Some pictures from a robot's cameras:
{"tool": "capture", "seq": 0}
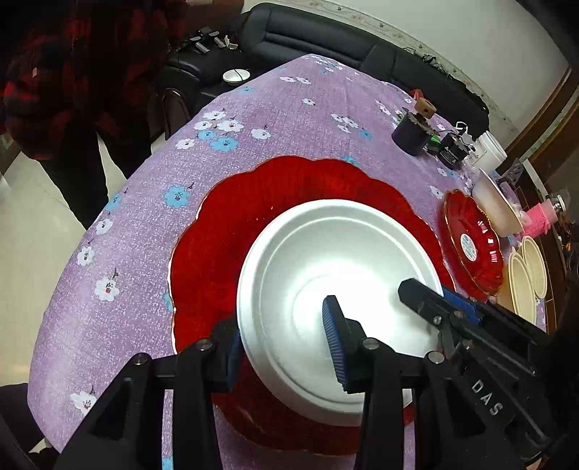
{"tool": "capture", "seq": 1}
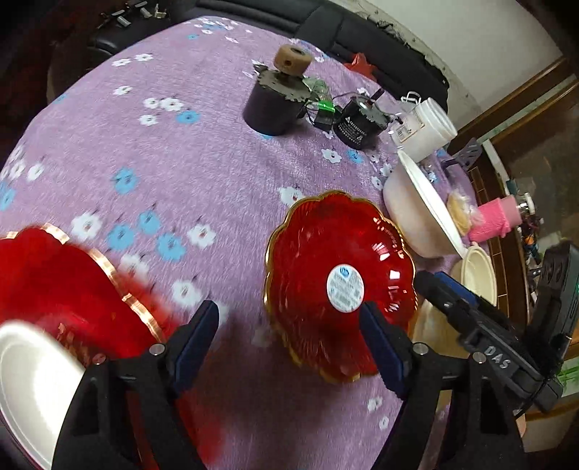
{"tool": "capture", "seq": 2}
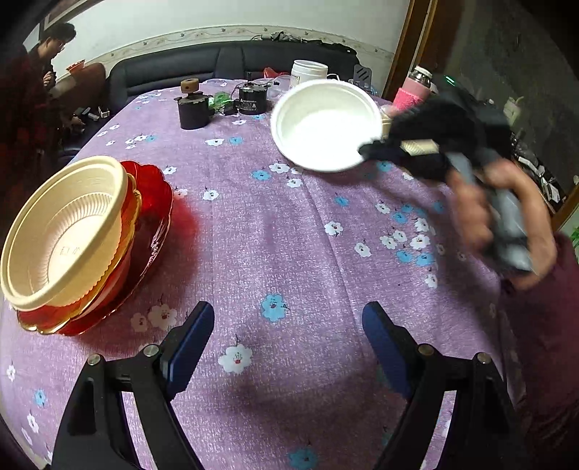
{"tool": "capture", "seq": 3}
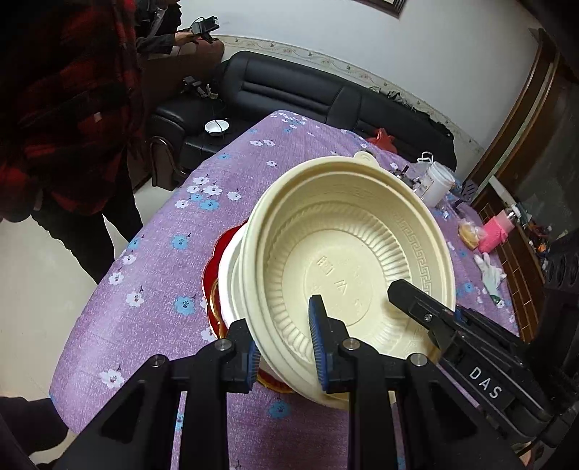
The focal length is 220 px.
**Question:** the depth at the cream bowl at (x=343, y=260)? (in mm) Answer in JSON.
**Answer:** {"result_mm": 159}

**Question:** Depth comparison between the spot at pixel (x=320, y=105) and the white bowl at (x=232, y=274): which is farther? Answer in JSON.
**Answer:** {"result": "spot at pixel (x=320, y=105)"}

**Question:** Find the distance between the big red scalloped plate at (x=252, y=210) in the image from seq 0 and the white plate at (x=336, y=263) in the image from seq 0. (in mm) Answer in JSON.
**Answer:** {"result_mm": 68}

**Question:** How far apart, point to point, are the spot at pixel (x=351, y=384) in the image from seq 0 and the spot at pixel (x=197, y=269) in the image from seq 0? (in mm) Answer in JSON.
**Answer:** {"result_mm": 98}

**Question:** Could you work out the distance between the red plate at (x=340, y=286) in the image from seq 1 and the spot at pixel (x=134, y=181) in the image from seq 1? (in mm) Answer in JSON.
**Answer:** {"result_mm": 202}

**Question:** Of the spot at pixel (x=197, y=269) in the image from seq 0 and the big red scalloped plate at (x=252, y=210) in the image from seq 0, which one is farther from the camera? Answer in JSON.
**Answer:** {"result": "big red scalloped plate at (x=252, y=210) in the image from seq 0"}

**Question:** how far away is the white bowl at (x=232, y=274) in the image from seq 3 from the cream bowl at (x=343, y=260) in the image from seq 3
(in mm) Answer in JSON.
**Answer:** {"result_mm": 81}

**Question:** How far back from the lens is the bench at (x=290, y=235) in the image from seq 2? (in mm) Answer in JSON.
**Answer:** {"result_mm": 229}

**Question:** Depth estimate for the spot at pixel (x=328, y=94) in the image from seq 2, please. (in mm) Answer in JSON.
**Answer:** {"result_mm": 270}

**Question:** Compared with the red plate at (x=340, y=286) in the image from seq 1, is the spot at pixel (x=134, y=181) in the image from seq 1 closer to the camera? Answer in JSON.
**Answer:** {"result": true}

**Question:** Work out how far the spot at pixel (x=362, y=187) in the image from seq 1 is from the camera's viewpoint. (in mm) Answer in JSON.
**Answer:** {"result_mm": 254}

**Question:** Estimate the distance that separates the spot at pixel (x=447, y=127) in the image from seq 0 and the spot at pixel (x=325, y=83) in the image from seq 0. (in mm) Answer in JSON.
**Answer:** {"result_mm": 393}

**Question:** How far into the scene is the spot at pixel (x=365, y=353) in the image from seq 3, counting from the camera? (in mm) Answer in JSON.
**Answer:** {"result_mm": 72}

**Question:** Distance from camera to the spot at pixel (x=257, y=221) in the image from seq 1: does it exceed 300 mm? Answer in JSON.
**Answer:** {"result": false}

